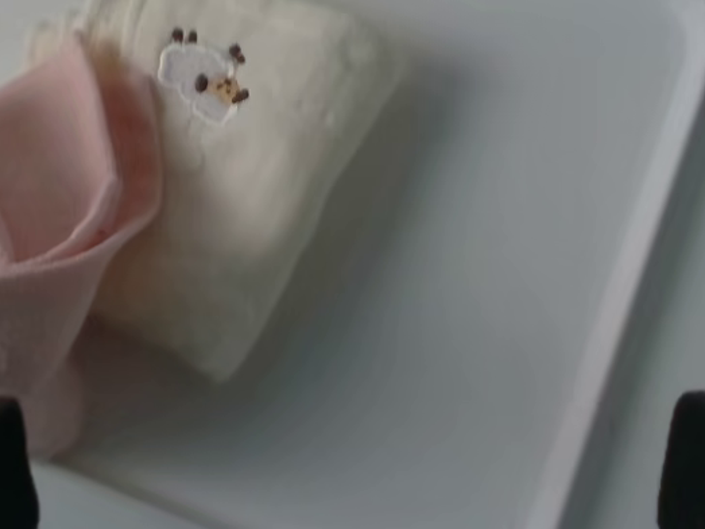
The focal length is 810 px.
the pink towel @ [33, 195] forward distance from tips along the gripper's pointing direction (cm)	17.2
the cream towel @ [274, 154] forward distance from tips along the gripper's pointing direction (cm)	18.0
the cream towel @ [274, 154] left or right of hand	left
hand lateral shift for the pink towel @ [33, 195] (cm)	left: 10.4
